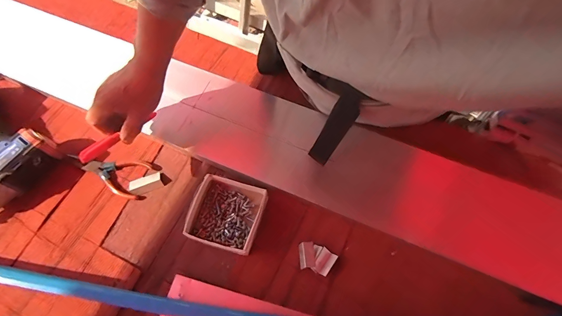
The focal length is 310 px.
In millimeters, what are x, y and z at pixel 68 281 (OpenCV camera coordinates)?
(-284, 164, 420)

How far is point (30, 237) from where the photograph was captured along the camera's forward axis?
476 millimetres

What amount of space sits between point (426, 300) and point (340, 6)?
1.272 ft

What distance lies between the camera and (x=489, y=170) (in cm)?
47.3

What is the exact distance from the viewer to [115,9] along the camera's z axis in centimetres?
64.9

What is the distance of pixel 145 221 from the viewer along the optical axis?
0.492 meters

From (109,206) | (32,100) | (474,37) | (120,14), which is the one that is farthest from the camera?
(120,14)

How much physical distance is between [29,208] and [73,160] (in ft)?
0.307

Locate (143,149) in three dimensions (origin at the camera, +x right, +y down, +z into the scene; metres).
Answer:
(-0.232, -0.014, 0.531)

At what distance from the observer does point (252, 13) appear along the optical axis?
4.857 feet

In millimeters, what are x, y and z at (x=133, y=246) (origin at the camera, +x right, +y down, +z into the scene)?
(-224, 134, 476)

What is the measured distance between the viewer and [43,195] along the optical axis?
0.494 m

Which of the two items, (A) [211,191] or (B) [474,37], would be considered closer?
(B) [474,37]

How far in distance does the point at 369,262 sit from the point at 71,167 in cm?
49.1

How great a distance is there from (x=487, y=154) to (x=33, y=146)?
0.695 m

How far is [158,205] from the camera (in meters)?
0.502

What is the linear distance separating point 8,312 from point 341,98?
537 mm

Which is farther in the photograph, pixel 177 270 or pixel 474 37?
pixel 177 270

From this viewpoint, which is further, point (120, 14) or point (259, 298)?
point (120, 14)

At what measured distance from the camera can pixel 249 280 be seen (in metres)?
0.446

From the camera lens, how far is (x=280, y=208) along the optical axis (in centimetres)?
49.5

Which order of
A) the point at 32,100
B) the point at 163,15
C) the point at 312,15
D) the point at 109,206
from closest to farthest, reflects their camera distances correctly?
the point at 312,15 < the point at 163,15 < the point at 109,206 < the point at 32,100

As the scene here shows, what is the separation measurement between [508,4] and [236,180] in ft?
1.284
